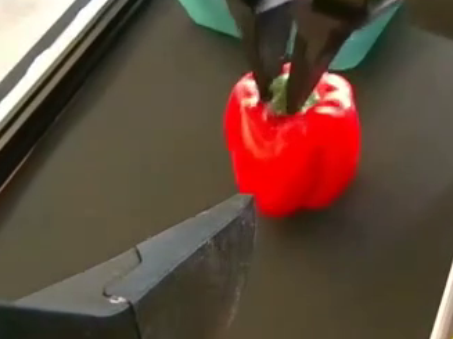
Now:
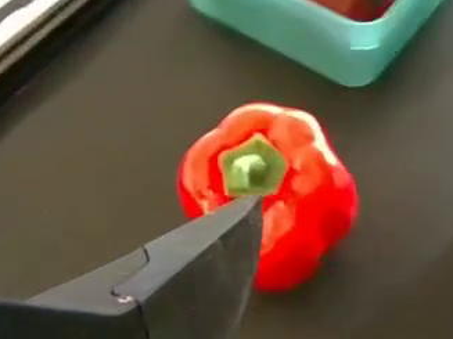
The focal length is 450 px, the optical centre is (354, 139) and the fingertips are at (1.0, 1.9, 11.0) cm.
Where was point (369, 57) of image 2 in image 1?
[354, 44]
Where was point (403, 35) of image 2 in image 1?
[382, 19]
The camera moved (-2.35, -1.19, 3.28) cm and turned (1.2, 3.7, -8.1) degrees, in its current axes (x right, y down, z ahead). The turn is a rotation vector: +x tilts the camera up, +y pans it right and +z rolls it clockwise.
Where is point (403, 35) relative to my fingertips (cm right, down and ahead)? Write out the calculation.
In image 1: (382, 19)
Lens distortion: small
Corrected for the turn = (382, 19) rotated by (-1.2, -3.7, 8.1) degrees = (369, 32)
Parallax in x = 369 - 403 = -34 px
Pixels from centre = 369 - 354 = 15 px
Depth = (focal length * move right - pixels from centre * move ahead) / parallax = (450 * (-2.35) - 15 * 3.28) / (-34) = (-1057.5 - 49.2) / (-34) = -1106.7 / (-34) = 32.6 cm
Right of the camera = (x - centre x) * depth / focal length = (403 - 354) * 32.6 / 450 = 3.5 cm
Down from the camera = (y - centre y) * depth / focal length = (35 - 139) * 32.6 / 450 = -7.5 cm
Offset = (right, down, depth) - fingertips = (3.5, -7.5, 32.6) - (1.0, 1.9, 11.0) = (2.5, -9.4, 21.6) cm
Is that point where the fingertips would close? no
